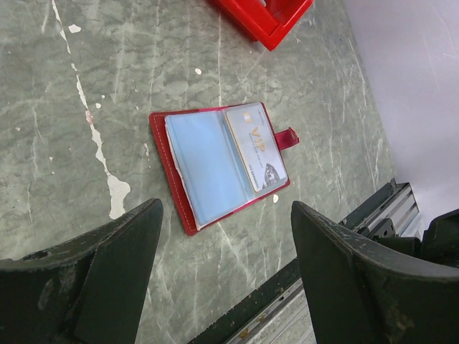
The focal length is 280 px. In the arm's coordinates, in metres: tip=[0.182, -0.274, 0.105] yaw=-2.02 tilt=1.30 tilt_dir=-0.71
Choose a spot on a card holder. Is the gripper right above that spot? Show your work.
Card holder: pixel (211, 185)
Going straight down, the gripper lands at: (150, 227)
Error right in the image ≈ 0.048 m
Error up in the image ≈ 0.040 m
Image right, in the arm's axes = (cos(yaw), sin(yaw)) = (cos(-2.02), sin(-2.02)) = (-0.434, -0.901)
Image up, in the arm's axes = (-sin(yaw), cos(yaw)) = (0.901, -0.434)
Move = error right × image right + error up × image up = 0.048 × (-0.434, -0.901) + 0.040 × (0.901, -0.434) = (0.015, -0.061) m
Goal = tip + move = (0.182, -0.274) + (0.015, -0.061) = (0.197, -0.335) m
Length of the move = √(0.015² + (-0.061)²) = 0.063 m
Lined up (within 0.02 m)? 0.063 ≥ 0.02, so no
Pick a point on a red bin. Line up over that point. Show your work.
Red bin: pixel (268, 23)
Going straight down, the gripper lands at: (150, 227)
Error right in the image ≈ 0.088 m
Error up in the image ≈ 0.223 m
Image right, in the arm's axes = (cos(yaw), sin(yaw)) = (cos(-2.02), sin(-2.02)) = (-0.434, -0.901)
Image up, in the arm's axes = (-sin(yaw), cos(yaw)) = (0.901, -0.434)
Move = error right × image right + error up × image up = 0.088 × (-0.434, -0.901) + 0.223 × (0.901, -0.434) = (0.163, -0.176) m
Goal = tip + move = (0.182, -0.274) + (0.163, -0.176) = (0.345, -0.450) m
Length of the move = √(0.163² + (-0.176)²) = 0.240 m
Lined up already (within 0.02 m)? 0.240 ≥ 0.02, so no
